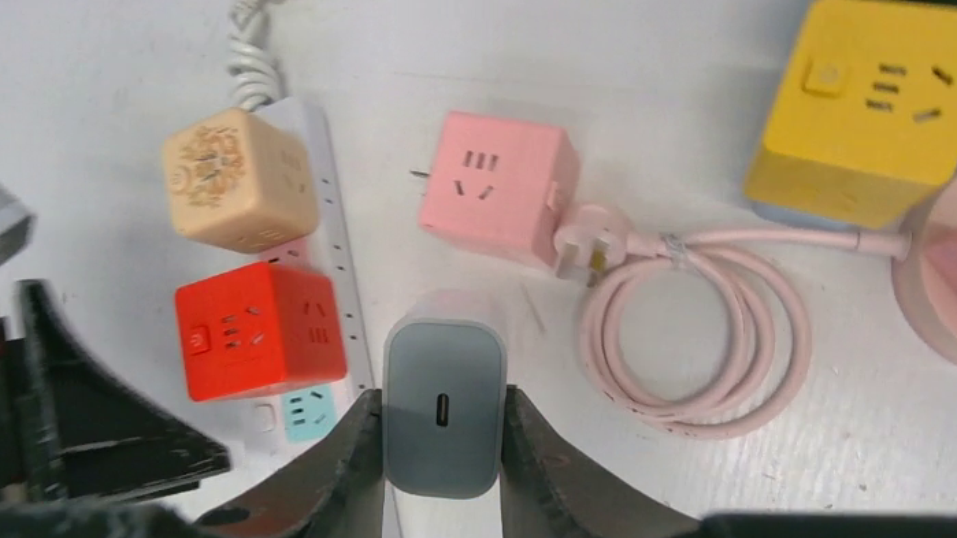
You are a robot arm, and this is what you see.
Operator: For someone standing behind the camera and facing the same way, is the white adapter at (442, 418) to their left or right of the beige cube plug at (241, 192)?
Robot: right
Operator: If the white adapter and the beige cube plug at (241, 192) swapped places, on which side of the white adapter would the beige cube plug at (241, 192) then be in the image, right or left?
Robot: right
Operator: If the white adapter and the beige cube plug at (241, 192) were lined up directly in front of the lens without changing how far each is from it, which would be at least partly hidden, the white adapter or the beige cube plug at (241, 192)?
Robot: the beige cube plug
